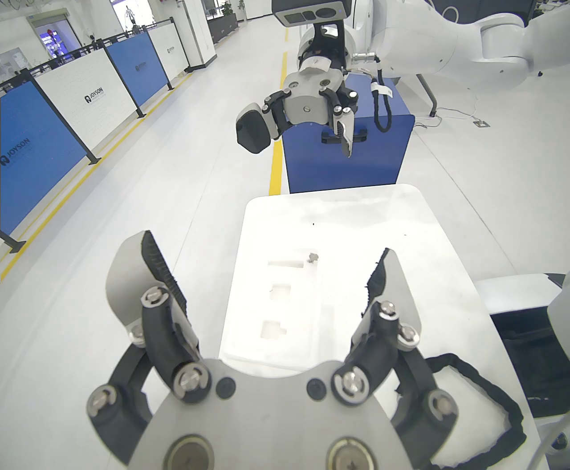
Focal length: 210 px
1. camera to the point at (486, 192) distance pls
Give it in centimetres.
Approx. 139 cm.
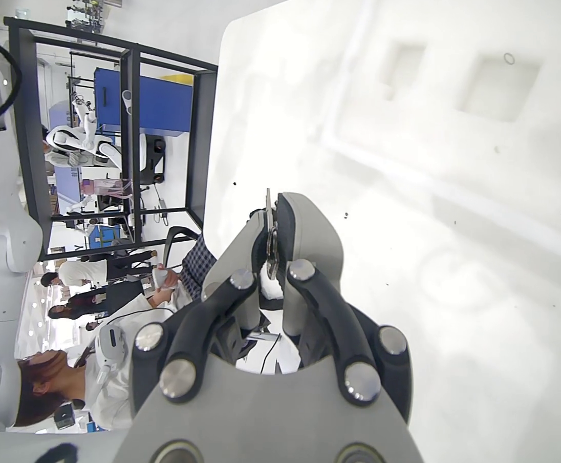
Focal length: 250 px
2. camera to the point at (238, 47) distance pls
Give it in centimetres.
Approx. 50 cm.
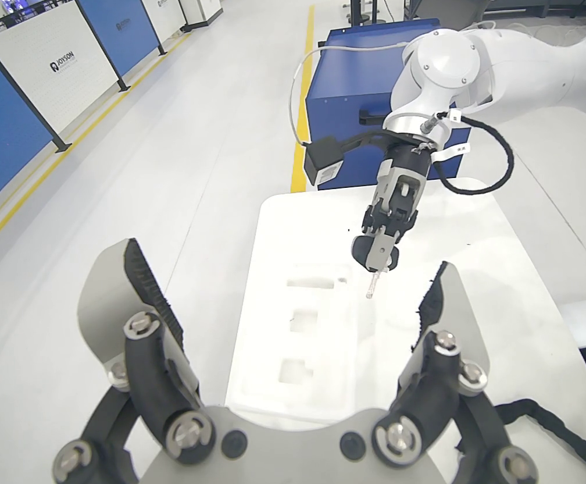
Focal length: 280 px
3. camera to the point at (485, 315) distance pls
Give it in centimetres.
Approx. 49 cm.
